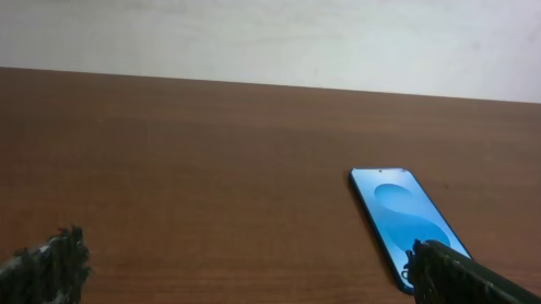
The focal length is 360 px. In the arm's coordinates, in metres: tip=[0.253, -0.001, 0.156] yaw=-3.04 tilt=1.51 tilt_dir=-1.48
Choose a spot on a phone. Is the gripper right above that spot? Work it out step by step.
Phone: pixel (408, 221)
Going straight down, the gripper lands: below the picture
Offset right in the picture ≈ 0.161 m
Offset up in the picture ≈ 0.189 m
Picture right, in the arm's axes = (cos(yaw), sin(yaw)) = (cos(-3.04), sin(-3.04)) = (-0.995, -0.101)
Picture up, in the arm's axes = (-sin(yaw), cos(yaw)) = (0.101, -0.995)
Move = offset right × picture right + offset up × picture up = 0.161 × (-0.995, -0.101) + 0.189 × (0.101, -0.995) = (-0.141, -0.204) m
Goal = tip + move = (0.253, -0.001) + (-0.141, -0.204) = (0.112, -0.205) m
Distance to move = √((-0.141)² + (-0.204)²) = 0.248 m
Lined up (within 0.02 m)? 0.248 ≥ 0.02, so no
